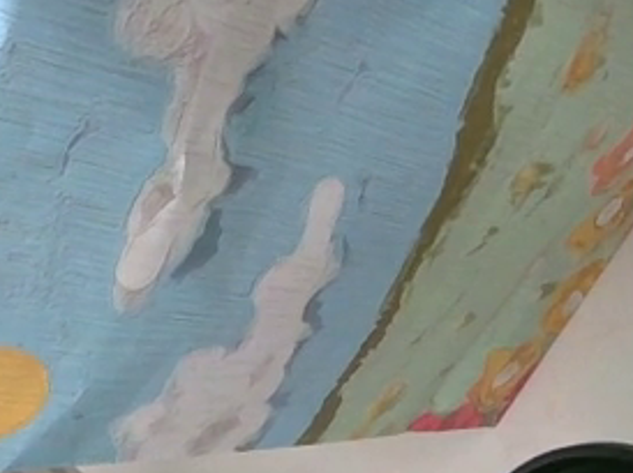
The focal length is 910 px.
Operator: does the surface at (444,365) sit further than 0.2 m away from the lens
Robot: Yes
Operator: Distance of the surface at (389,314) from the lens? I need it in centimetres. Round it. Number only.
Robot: 28
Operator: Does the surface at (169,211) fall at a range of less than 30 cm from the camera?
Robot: Yes
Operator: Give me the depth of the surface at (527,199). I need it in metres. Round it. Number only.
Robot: 0.28
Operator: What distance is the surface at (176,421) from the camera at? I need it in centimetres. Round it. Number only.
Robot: 25
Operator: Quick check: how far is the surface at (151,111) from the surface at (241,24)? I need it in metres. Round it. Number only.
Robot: 0.03
